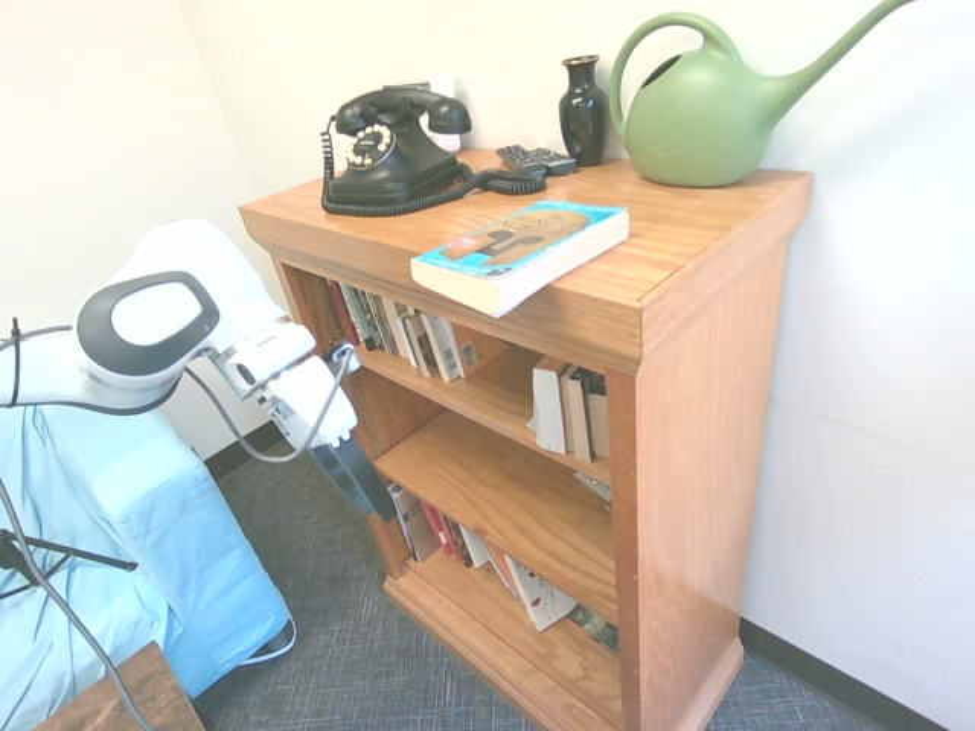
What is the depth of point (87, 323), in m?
0.48
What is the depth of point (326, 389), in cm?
51.7
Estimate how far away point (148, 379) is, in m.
0.52
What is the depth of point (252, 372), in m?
0.51
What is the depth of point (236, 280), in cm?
55.8
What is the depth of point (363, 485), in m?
0.56
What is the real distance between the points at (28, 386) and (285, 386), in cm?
24.4
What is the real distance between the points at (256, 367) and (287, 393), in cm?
3.5
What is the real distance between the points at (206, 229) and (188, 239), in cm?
2.2
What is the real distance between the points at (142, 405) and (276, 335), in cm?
17.5
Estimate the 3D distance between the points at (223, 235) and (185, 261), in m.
0.05
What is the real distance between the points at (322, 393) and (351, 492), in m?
0.17
